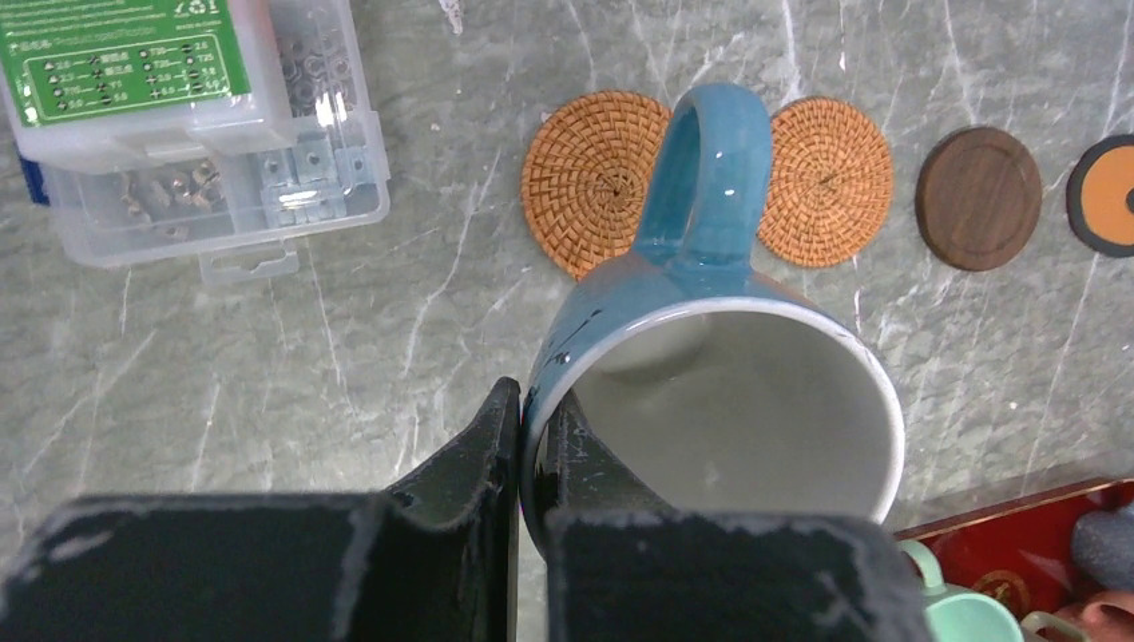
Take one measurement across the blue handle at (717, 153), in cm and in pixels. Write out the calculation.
True size: about 3.8 cm
Edges: (688, 265), (735, 85)
Size in pixels = sqrt((735 - 688)^2 + (265 - 85)^2) = 186 px
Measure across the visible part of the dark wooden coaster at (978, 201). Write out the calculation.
True size: about 8.9 cm
Edges: (978, 127), (978, 270)
Size in pixels = 270 - 127 = 143 px
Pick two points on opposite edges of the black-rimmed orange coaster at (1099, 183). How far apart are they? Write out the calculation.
True size: about 7.3 cm
Edges: (1100, 142), (1100, 252)
Size in pixels = 252 - 142 = 110 px
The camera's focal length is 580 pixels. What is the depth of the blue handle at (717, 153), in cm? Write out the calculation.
Distance from the camera = focal length * true size / size in pixels = 580 * 3.8 / 186 = 11.8 cm
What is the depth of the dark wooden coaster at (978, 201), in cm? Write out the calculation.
Distance from the camera = focal length * true size / size in pixels = 580 * 8.9 / 143 = 36.1 cm
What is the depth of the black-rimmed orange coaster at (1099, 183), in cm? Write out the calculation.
Distance from the camera = focal length * true size / size in pixels = 580 * 7.3 / 110 = 38.5 cm
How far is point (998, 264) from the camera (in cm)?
36.9
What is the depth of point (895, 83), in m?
0.35
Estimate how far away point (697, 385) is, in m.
0.19
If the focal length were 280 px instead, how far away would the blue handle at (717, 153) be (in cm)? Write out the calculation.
Distance from the camera = focal length * true size / size in pixels = 280 * 3.8 / 186 = 5.7 cm
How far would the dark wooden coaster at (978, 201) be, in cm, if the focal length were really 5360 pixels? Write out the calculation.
Distance from the camera = focal length * true size / size in pixels = 5360 * 8.9 / 143 = 333.6 cm
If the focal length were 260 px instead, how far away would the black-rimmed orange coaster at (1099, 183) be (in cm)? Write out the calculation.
Distance from the camera = focal length * true size / size in pixels = 260 * 7.3 / 110 = 17.3 cm
